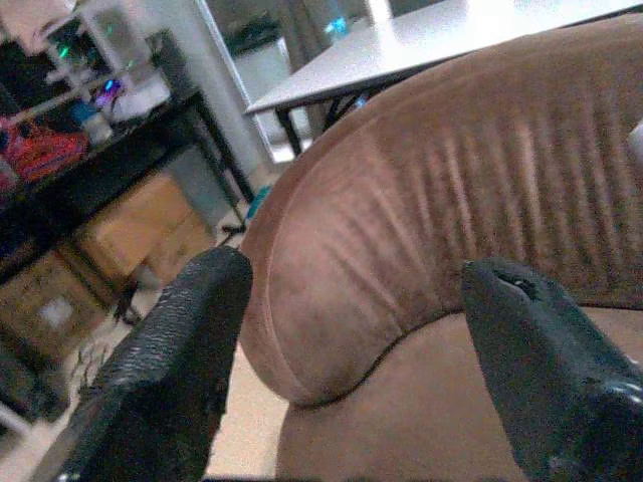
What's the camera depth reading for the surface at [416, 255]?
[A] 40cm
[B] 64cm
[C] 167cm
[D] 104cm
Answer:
[B]
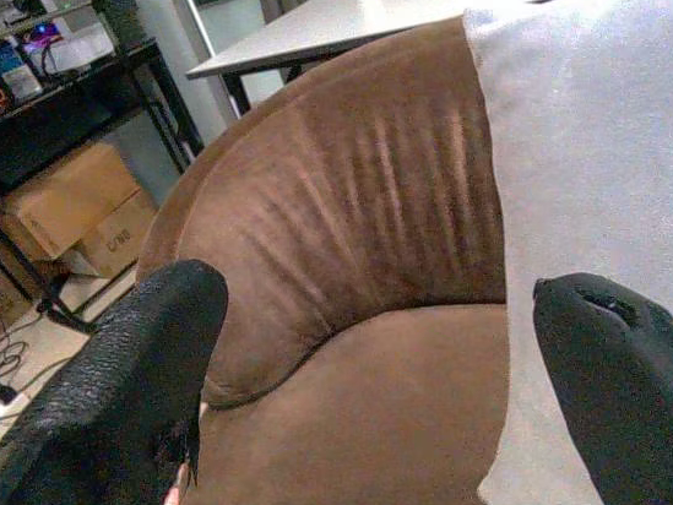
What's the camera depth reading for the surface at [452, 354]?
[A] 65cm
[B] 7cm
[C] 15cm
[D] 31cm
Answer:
[A]
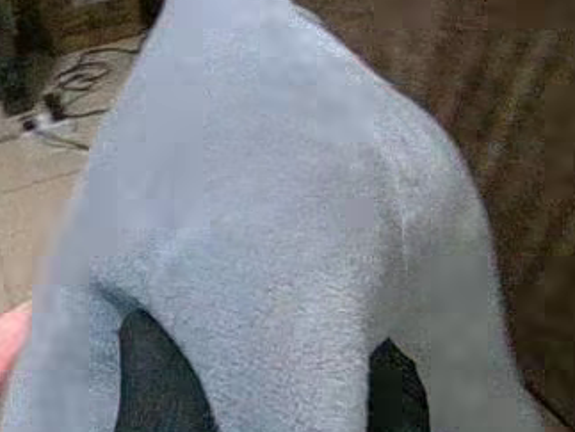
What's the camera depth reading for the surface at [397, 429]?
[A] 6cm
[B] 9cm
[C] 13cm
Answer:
[A]
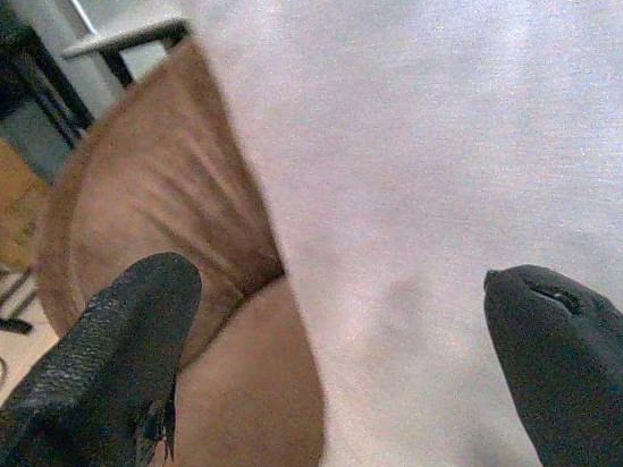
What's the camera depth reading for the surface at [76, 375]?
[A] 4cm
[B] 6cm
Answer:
[B]
